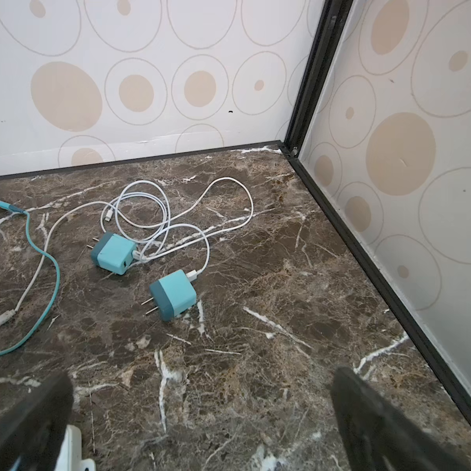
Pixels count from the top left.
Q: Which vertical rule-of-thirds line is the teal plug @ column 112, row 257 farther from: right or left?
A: Right.
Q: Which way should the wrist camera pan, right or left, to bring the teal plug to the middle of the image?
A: Left.
